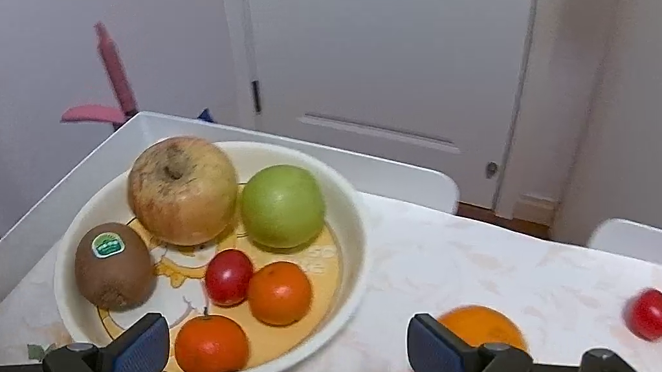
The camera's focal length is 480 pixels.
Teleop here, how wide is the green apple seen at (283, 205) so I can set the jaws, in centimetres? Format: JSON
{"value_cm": 5.1}
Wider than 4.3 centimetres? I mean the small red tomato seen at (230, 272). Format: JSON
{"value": false}
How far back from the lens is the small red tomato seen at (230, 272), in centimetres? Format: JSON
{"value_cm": 27.0}
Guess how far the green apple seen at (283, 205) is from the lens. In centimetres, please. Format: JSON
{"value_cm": 28.9}
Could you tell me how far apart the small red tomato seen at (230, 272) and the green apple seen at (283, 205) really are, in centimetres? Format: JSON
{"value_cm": 5.2}
